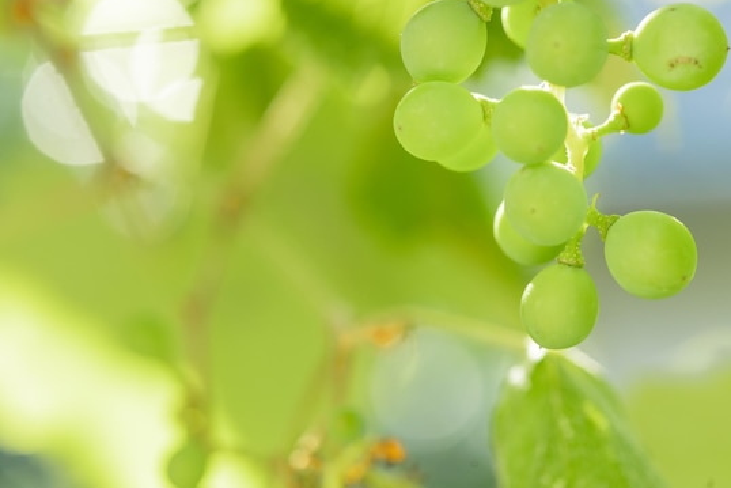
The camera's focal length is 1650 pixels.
Prompt: From the camera, how far is the green grape at column 650, row 254? I need it in centimetres.
Response: Close to 26.0 centimeters.

Prompt: How far into the scene is pixel column 704, row 29, counting from the camera? I need it in centimetres.
Response: The depth is 26.1 centimeters.

Prompt: What is the depth value of pixel column 538, row 291? I need it in centimetres.
Response: It's roughly 26.4 centimeters from the lens.

Prompt: From where the camera stands, is pixel column 413, row 114 or pixel column 337, row 36 closer?
Response: Pixel column 413, row 114, it seems.

